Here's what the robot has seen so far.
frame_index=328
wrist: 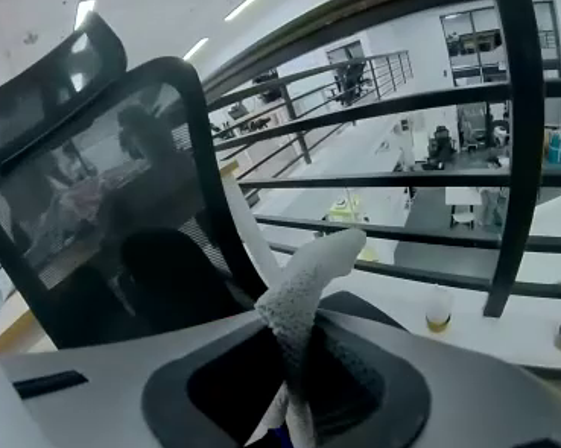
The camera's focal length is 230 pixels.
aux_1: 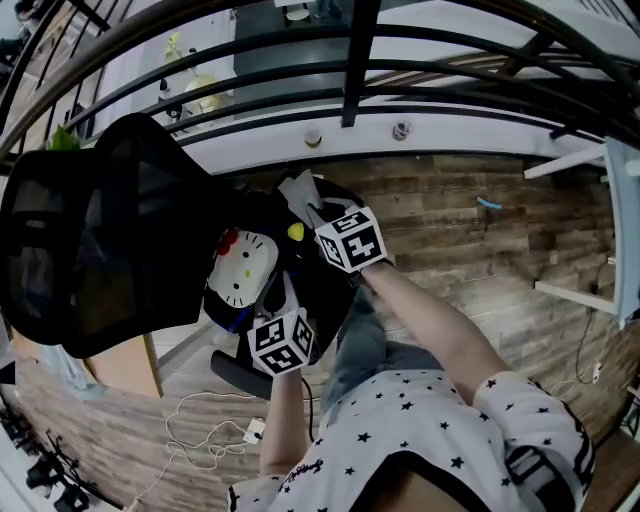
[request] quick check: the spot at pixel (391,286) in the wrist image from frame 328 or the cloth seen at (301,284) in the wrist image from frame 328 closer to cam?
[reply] cloth seen at (301,284) in the wrist image from frame 328
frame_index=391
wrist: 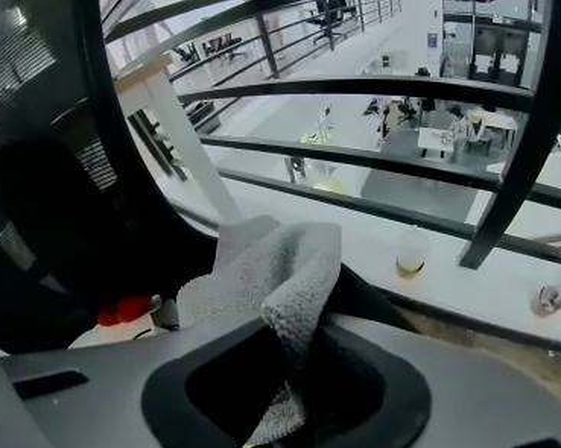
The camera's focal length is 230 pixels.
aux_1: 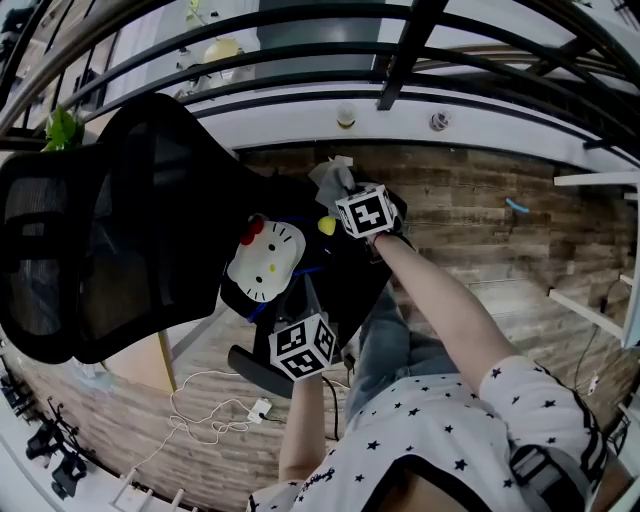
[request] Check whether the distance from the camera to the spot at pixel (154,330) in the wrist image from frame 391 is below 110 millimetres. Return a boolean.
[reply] false
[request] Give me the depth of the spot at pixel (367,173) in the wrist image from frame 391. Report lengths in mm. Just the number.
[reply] 3205
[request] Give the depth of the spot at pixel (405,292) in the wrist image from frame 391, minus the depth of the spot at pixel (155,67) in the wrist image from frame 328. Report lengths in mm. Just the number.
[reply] 298
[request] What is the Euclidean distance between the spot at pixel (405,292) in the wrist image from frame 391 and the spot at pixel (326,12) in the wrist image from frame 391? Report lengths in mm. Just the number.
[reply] 3310
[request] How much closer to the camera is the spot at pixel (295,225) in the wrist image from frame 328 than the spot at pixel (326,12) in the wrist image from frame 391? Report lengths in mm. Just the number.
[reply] 1321
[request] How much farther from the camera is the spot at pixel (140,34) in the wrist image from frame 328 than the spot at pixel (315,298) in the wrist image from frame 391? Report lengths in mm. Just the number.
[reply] 2734
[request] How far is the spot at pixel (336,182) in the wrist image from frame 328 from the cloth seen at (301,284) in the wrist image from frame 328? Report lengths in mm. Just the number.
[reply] 556
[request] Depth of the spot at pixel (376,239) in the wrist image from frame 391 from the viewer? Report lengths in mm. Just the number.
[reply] 683
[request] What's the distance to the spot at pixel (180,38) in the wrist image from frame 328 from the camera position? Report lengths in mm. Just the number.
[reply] 3520
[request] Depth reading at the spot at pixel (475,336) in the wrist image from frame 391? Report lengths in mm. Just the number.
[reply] 503
